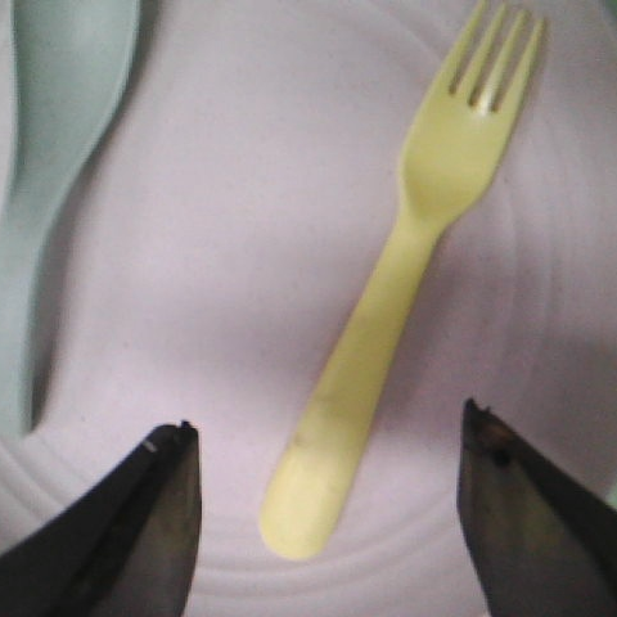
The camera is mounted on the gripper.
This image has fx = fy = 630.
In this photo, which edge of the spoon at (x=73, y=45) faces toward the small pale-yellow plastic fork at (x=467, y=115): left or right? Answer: right
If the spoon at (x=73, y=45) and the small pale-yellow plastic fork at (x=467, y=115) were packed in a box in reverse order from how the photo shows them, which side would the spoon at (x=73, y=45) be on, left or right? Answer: right
